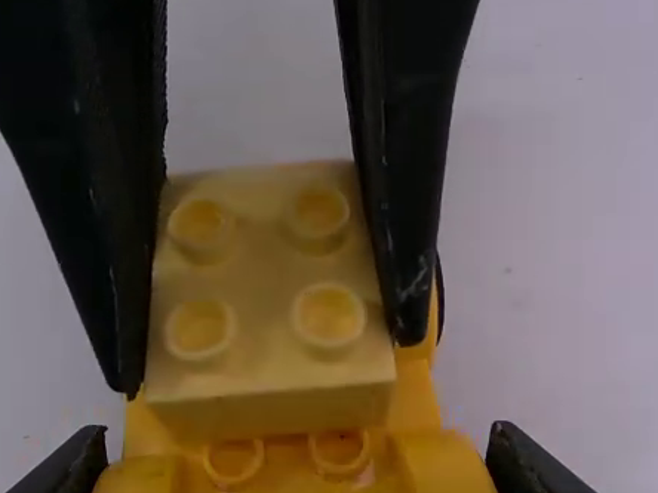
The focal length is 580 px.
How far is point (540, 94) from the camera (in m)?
0.169
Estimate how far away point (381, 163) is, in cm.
6.5
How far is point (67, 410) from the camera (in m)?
0.116
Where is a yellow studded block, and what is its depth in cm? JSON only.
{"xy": [270, 339], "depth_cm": 7.8}
